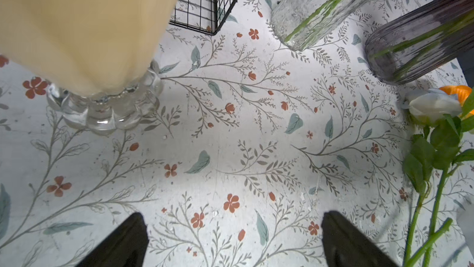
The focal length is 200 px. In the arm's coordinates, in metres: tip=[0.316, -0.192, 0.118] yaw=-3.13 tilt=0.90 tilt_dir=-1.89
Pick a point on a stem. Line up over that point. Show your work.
Stem: pixel (427, 245)
Spot straight below the gripper: (189, 206)
Gap right in the image ≈ 0.329 m
Gap up in the image ≈ -0.055 m
Image right, in the arm's axes = (cos(yaw), sin(yaw)) = (cos(-3.13), sin(-3.13)) = (-1.000, -0.012)
Image up, in the arm's axes = (-sin(yaw), cos(yaw)) = (0.012, -1.000)
Move = gap right × image right + gap up × image up = 0.329 × (-1.000, -0.012) + (-0.055) × (0.012, -1.000) = (-0.330, 0.051) m
New position = tip + move = (0.316, -0.192) + (-0.330, 0.051) = (-0.014, -0.141) m
Length of the move = √((-0.330)² + 0.051²) = 0.334 m
Lined up before the move (within 0.02 m)? 0.334 ≥ 0.02, so no
